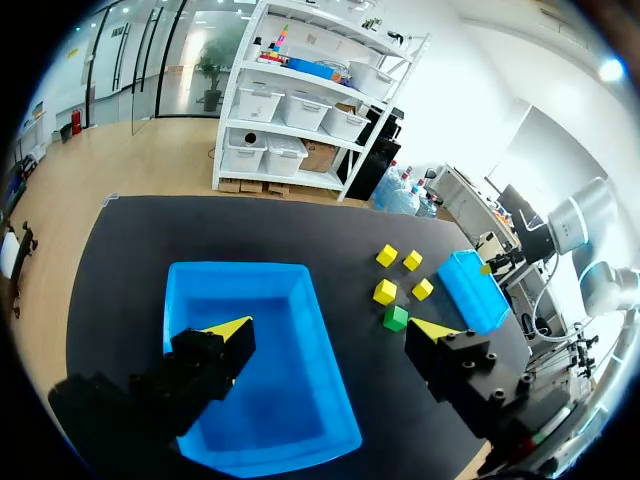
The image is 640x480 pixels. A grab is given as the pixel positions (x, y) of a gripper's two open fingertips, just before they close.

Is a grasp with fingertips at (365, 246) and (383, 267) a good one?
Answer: No

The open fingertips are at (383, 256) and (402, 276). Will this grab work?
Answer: No

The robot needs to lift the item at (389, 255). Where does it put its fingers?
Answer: [[375, 250], [393, 265]]

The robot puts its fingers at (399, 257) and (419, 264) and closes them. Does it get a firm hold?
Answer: Yes

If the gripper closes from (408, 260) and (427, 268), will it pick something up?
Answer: No

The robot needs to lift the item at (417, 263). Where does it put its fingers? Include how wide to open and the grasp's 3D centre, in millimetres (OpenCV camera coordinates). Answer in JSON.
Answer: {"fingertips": [[401, 255], [418, 269]], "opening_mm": 52, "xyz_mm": [190, 42, 470]}

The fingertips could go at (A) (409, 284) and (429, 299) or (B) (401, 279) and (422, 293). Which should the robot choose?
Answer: A

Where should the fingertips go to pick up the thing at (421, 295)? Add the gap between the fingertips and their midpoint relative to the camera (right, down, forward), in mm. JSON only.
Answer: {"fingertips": [[411, 283], [427, 299]], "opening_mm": 52, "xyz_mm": [193, 101, 415]}

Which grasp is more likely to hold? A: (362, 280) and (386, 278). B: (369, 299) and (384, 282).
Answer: B

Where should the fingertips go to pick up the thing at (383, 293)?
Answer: [[370, 287], [393, 301]]

